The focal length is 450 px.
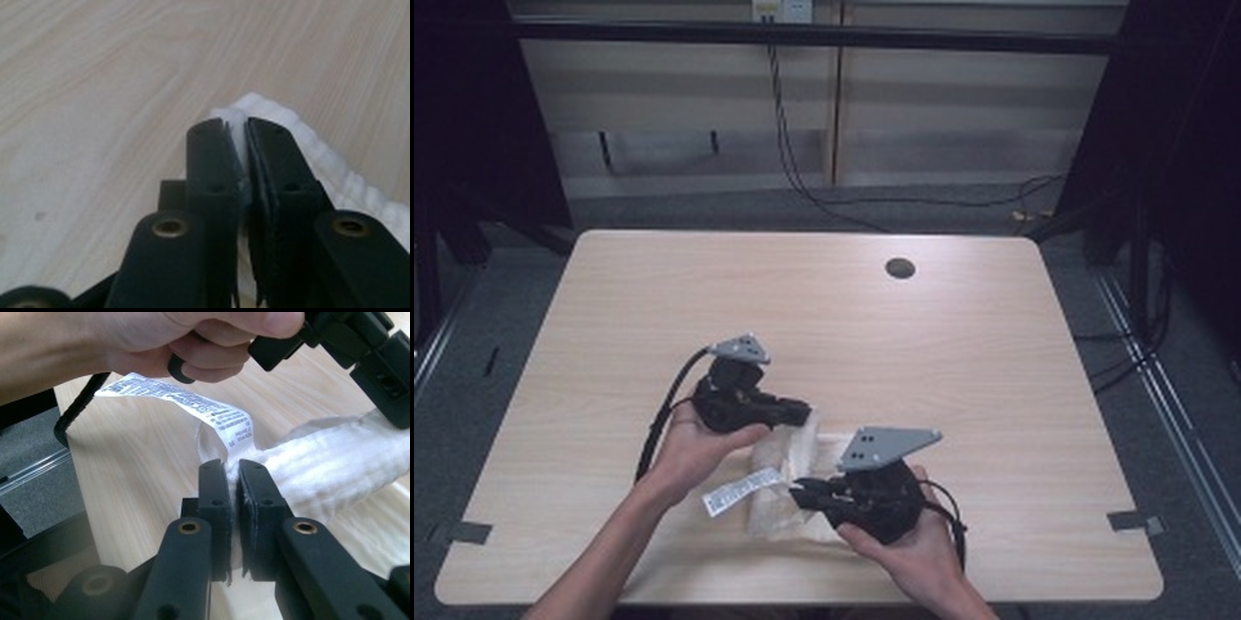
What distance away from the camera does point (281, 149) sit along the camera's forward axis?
93mm

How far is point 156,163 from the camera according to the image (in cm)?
18.8

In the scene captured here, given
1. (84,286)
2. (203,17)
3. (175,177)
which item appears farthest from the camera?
(203,17)

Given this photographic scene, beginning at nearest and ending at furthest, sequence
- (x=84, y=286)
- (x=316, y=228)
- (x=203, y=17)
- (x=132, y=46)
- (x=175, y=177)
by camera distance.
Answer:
(x=316, y=228)
(x=84, y=286)
(x=175, y=177)
(x=132, y=46)
(x=203, y=17)

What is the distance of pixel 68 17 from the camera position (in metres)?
0.211

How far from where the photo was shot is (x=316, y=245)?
0.070m

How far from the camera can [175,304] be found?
0.056 m

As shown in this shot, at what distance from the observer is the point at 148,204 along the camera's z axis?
0.177m

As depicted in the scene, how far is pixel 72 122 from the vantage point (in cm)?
18.4

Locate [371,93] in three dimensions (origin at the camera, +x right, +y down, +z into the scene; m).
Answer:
(0.097, -0.035, 0.259)

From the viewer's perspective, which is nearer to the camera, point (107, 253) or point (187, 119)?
point (107, 253)

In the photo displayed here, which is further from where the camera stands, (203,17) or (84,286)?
(203,17)

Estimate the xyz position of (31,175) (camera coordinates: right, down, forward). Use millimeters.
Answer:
(-66, 8, 168)

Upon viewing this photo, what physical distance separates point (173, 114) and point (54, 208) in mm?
69

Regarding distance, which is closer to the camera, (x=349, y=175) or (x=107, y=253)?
(x=107, y=253)

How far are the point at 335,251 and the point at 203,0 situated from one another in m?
0.212

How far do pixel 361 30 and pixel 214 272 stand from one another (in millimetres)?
252

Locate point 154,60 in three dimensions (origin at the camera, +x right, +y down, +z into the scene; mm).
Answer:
(-25, -46, 216)

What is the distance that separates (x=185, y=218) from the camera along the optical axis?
7.4cm

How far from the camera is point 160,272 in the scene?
0.062 meters

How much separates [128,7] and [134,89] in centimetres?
5.4

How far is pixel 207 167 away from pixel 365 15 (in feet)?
0.840

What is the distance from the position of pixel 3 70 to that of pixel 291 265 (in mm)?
157
